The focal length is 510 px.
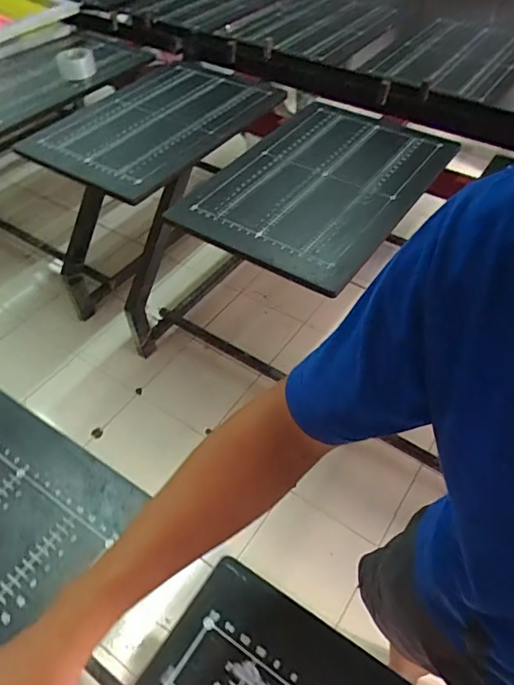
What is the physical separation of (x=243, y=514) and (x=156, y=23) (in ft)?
5.912

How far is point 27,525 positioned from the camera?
62.0cm

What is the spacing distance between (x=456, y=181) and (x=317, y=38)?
0.771 m

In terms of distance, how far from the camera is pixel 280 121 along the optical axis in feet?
4.675

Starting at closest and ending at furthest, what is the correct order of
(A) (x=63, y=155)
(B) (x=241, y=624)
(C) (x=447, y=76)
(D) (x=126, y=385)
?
(B) (x=241, y=624), (A) (x=63, y=155), (C) (x=447, y=76), (D) (x=126, y=385)

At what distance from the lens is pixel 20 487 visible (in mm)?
652

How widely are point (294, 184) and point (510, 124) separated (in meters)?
0.634

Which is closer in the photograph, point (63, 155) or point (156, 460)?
point (63, 155)

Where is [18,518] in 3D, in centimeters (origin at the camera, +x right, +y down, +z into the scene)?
(-29.5, 21.8, 62.7)

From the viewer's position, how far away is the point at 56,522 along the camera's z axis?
0.622 meters

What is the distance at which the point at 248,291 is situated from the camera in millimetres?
2222

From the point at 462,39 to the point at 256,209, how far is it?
112.4 cm

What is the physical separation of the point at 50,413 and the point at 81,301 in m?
0.482

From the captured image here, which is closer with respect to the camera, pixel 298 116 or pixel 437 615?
pixel 437 615

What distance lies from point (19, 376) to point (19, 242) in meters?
0.801

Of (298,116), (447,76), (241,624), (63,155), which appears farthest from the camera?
(447,76)

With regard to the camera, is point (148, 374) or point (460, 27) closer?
point (460, 27)

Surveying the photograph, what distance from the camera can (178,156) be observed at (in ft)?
3.970

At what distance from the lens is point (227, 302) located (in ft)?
7.069

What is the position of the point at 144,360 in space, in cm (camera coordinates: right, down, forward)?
(-45.0, 7.1, 203.3)

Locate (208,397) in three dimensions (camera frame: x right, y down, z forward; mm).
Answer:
(-179, 204, 1866)

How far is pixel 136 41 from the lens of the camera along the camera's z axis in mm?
1688

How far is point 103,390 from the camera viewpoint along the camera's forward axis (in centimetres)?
200.3
